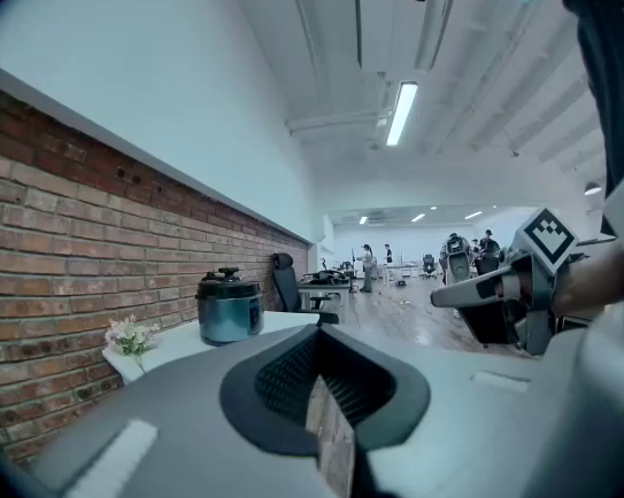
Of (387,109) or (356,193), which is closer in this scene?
(387,109)

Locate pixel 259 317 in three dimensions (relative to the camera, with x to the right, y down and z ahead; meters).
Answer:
(-0.199, 0.259, 0.621)

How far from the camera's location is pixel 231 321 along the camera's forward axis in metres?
0.542

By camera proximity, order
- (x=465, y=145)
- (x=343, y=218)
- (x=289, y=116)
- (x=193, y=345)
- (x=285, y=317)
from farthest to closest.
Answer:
(x=343, y=218)
(x=465, y=145)
(x=289, y=116)
(x=285, y=317)
(x=193, y=345)

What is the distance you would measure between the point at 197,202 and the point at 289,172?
4.527 ft

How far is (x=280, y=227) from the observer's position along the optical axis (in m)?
1.821

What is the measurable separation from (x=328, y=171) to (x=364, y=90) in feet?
6.038

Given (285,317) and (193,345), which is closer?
(193,345)

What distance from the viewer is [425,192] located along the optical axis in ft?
10.069

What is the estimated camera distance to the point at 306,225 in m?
2.784

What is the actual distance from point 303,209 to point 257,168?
146.0 cm

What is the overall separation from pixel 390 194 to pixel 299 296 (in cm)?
269.4

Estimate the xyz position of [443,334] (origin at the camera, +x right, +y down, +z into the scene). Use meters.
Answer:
(1.668, 1.116, 1.788)

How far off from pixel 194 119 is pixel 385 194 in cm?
335.9

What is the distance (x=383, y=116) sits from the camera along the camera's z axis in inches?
66.88

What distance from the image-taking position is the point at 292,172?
83.41 inches

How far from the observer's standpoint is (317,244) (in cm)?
346.7

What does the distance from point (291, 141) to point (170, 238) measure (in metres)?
2.019

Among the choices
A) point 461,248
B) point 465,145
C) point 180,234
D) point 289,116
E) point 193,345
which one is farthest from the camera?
point 465,145

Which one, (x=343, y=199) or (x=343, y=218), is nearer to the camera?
(x=343, y=199)

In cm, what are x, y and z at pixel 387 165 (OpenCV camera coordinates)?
(158.3, -173.7, 322.0)

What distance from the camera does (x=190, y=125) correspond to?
58.0cm

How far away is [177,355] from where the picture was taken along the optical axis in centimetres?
43.1
